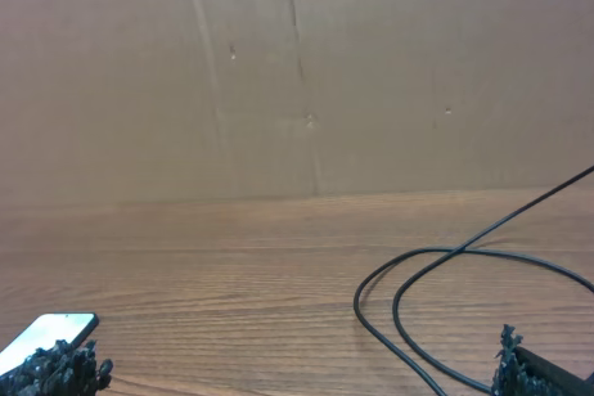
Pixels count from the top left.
For the next grasp on the phone, shift left or shift right? Tell me briefly.
Answer:
The lateral correction needed for the phone is to the left.
Please report the distance between the lens and the phone. I need it in cm. Tell me briefly.
Answer:
The z-distance from the camera to the phone is 42.8 cm.
